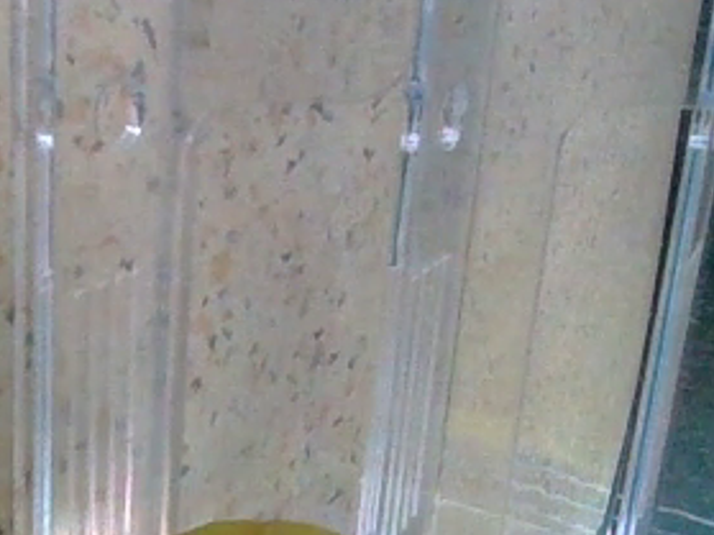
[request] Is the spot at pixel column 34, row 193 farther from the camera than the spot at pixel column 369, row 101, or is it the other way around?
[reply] The spot at pixel column 369, row 101 lies farther out.
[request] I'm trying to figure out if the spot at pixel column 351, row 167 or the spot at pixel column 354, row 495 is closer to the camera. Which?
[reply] Pretty sure it's the spot at pixel column 351, row 167.
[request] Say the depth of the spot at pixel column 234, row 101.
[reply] Somewhere near 108 millimeters.
